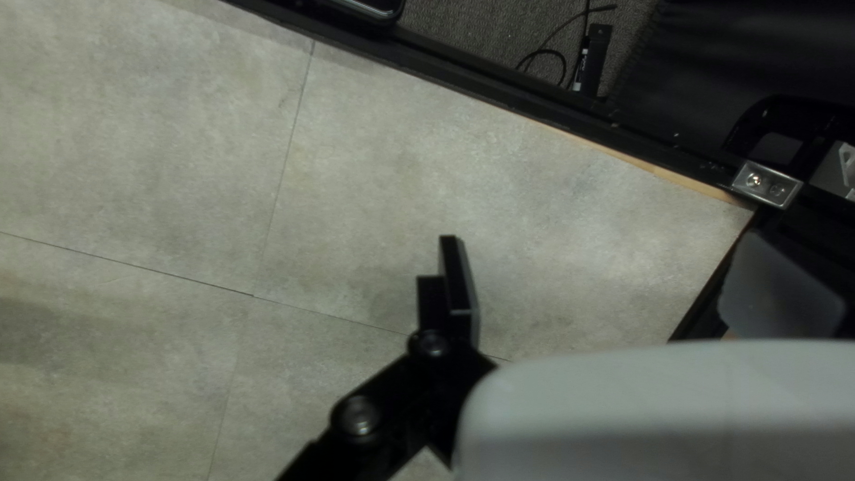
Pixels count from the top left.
How wide is the metal bracket at (761, 182) where the fingers would close on it?
2.0 centimeters
Let me know the depth of the metal bracket at (761, 182).
30.4 centimeters
